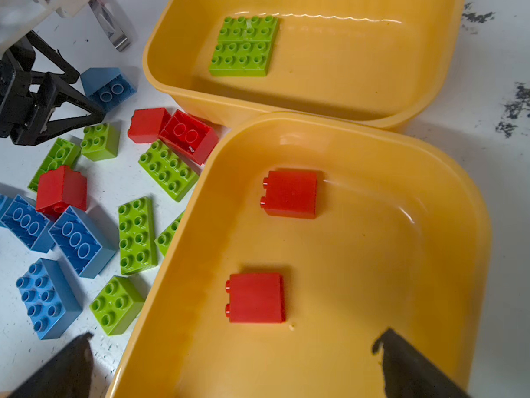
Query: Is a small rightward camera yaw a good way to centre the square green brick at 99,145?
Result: No
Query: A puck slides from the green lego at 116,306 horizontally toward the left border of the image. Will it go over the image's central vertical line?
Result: No
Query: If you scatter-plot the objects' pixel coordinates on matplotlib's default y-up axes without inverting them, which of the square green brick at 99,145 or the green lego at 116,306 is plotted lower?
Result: The square green brick
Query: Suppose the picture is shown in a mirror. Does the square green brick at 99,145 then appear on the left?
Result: No
